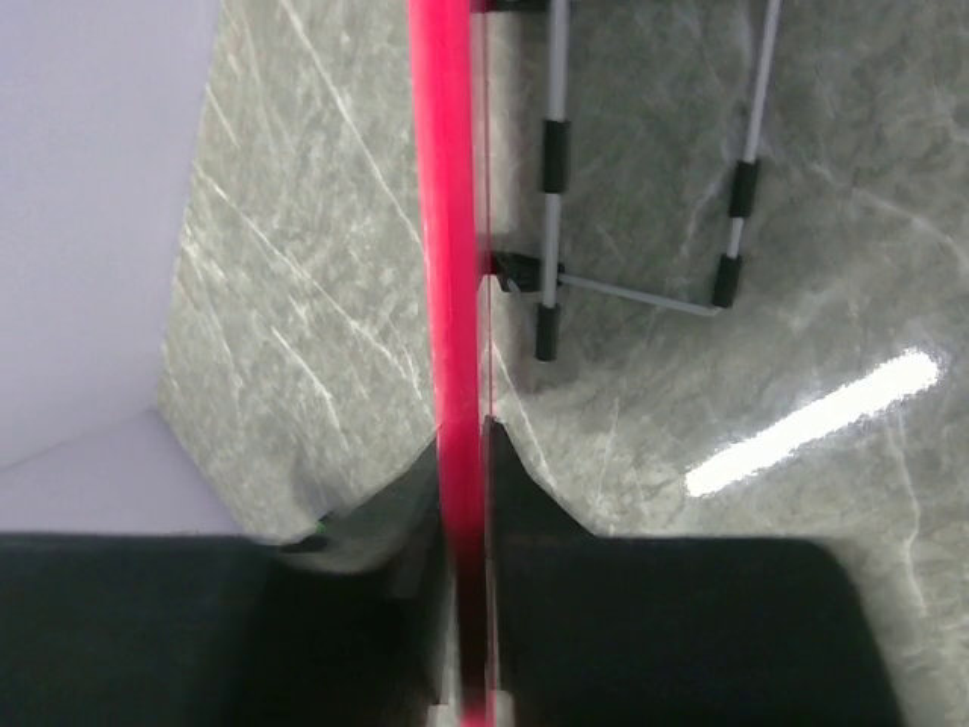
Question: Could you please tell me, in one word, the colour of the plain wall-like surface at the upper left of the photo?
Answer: Lavender

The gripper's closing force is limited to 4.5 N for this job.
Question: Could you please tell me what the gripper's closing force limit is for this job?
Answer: It is 4.5 N.

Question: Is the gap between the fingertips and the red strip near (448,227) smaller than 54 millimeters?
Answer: No

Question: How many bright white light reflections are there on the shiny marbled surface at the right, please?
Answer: There is one bright white light reflection.

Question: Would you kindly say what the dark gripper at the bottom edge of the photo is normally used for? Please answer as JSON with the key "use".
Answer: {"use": "grasping and holding objects"}

